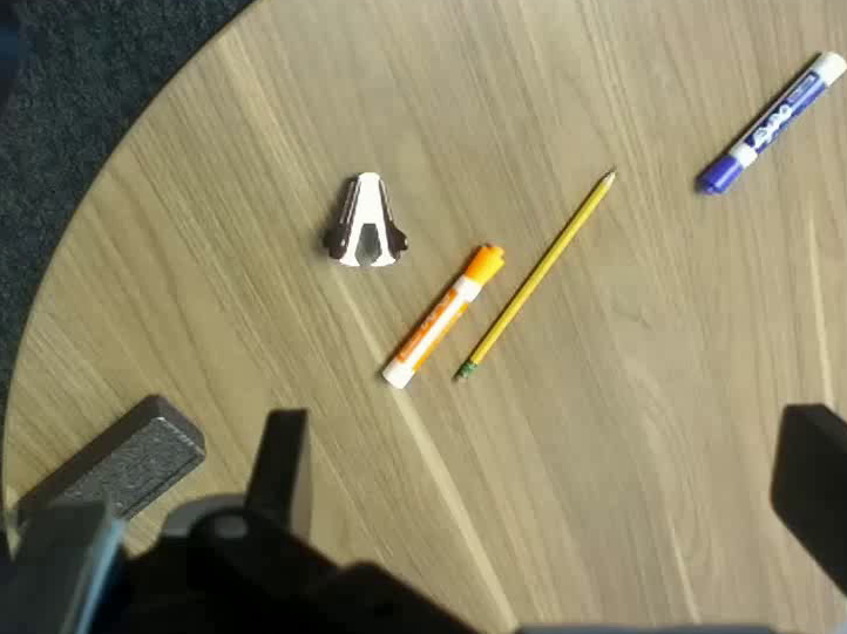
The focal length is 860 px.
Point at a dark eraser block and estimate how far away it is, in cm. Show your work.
Pixel: (123, 461)
Opposite edges: (83, 447), (137, 514)
Size in the image = sqrt((137 - 83)^2 + (514 - 447)^2) = 86 px
Physical size ≈ 5.8 cm
Distance = focal length * physical size / size in the image = 860 * 5.8 / 86 = 58.0 cm
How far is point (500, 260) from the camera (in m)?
0.581
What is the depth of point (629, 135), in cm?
57.3
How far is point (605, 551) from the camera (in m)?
0.764
